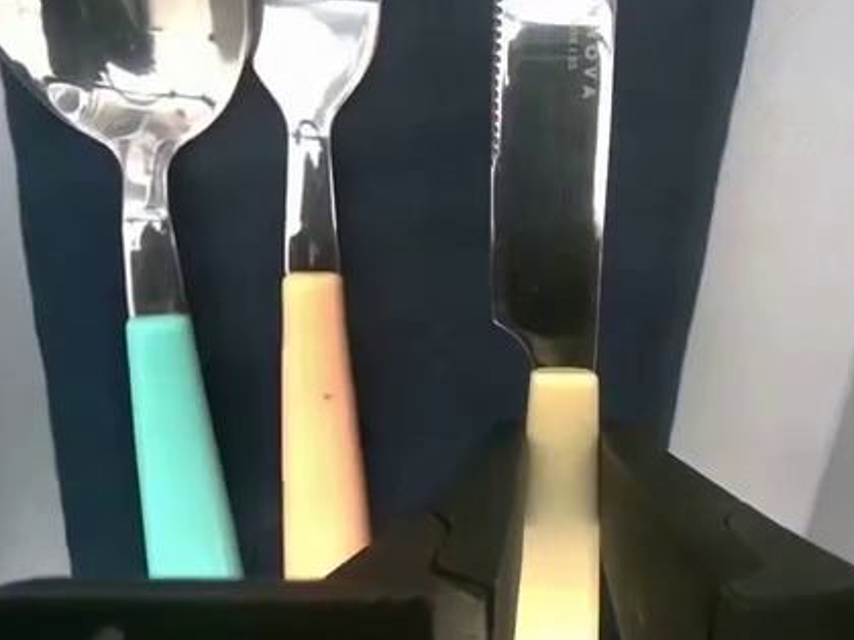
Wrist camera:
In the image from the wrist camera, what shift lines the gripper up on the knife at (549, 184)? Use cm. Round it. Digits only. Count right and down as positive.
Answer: 0, -4
